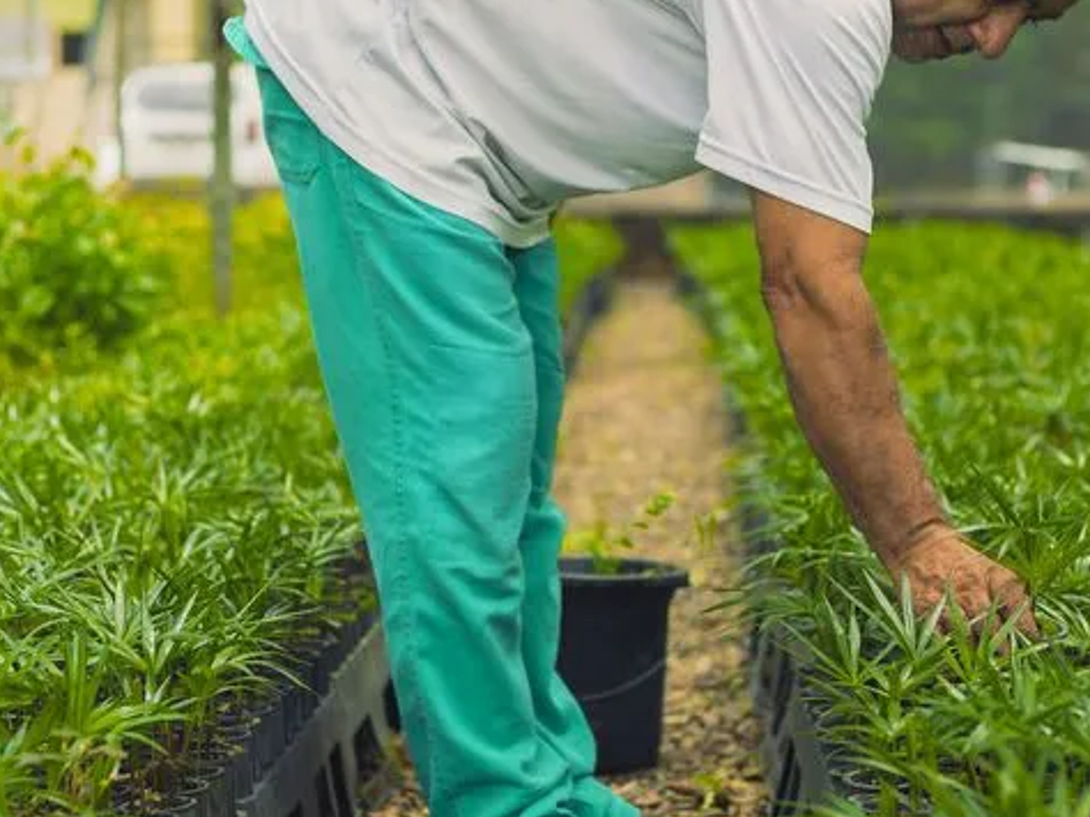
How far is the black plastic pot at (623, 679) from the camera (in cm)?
354.1
